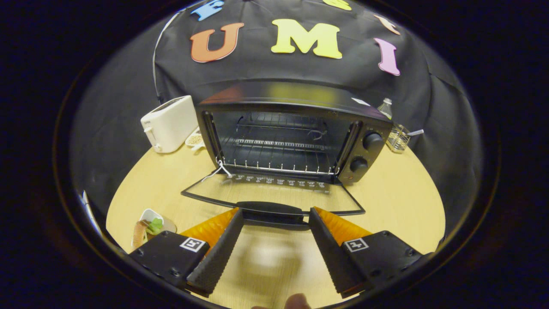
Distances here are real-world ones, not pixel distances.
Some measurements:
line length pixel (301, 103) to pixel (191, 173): 34 centimetres
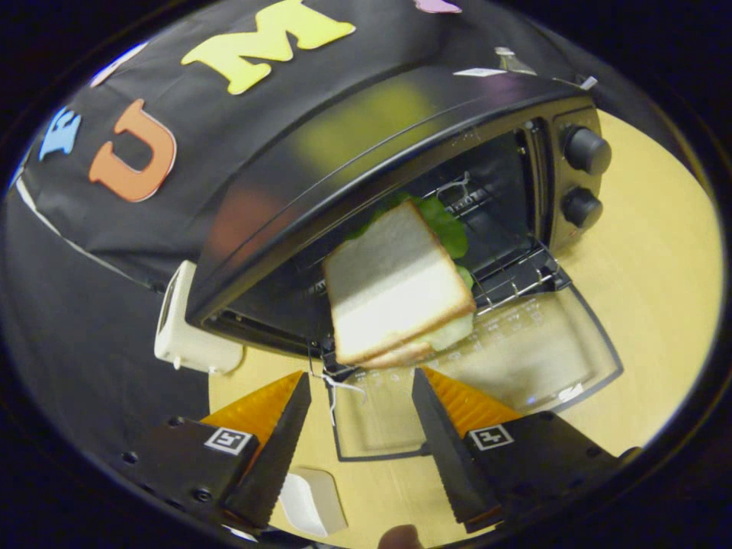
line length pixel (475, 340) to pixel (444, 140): 19 centimetres
